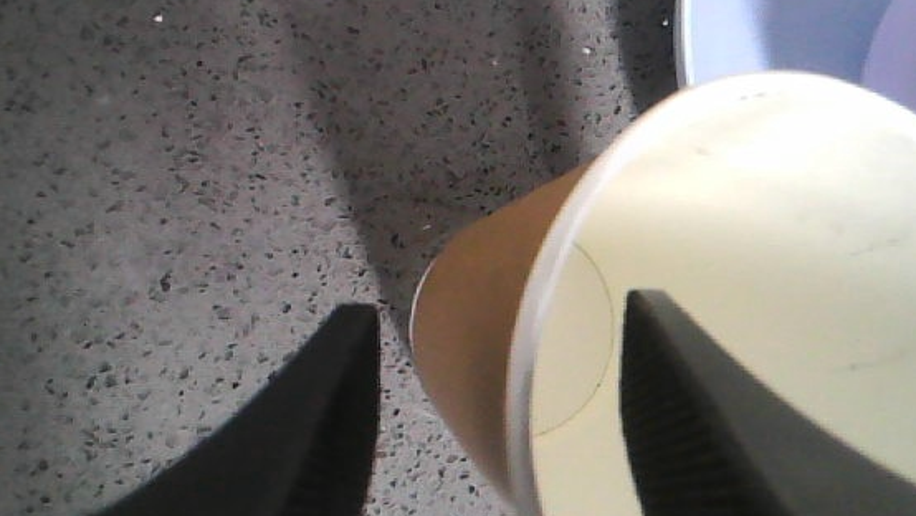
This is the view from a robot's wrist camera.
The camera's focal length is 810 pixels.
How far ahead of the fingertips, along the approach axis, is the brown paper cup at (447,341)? 3.4 cm
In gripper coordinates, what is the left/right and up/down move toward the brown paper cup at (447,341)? left by 1.1 cm / down by 2.3 cm
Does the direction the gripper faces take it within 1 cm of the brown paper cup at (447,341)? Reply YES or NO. NO
